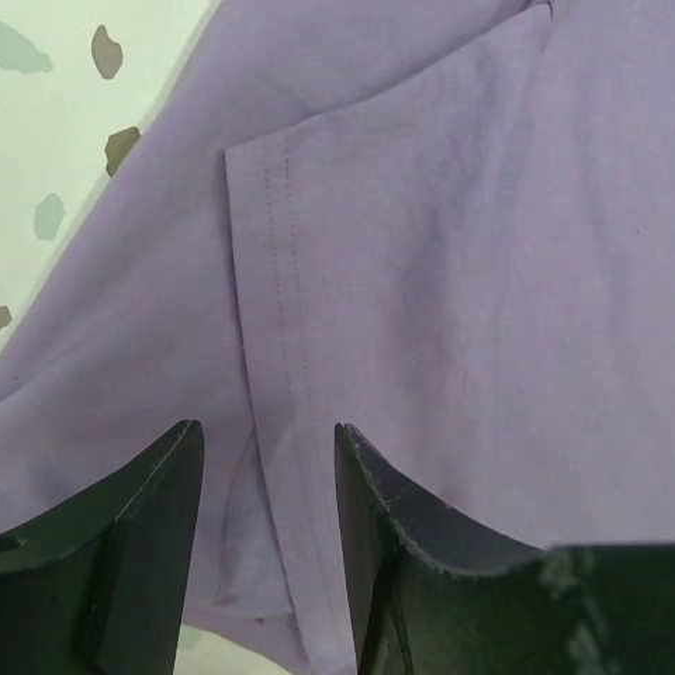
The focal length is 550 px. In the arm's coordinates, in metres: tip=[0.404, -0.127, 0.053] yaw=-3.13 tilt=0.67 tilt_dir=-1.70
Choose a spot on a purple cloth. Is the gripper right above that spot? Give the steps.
Purple cloth: at (459, 242)
Where the gripper would land: (259, 393)
Error right in the picture ≈ 0.069 m
Error up in the picture ≈ 0.051 m
Picture right, in the arm's axes = (cos(yaw), sin(yaw)) = (cos(-3.13), sin(-3.13)) = (-1.000, -0.012)
Picture up, in the arm's axes = (-sin(yaw), cos(yaw)) = (0.012, -1.000)
Move = error right · picture right + error up · picture up = 0.069 · (-1.000, -0.012) + 0.051 · (0.012, -1.000) = (-0.068, -0.052) m
New position = tip + move = (0.404, -0.127) + (-0.068, -0.052) = (0.336, -0.179) m
Distance to move = √((-0.068)² + (-0.052)²) = 0.086 m
Lined up (within 0.02 m)? 0.086 ≥ 0.02, so no
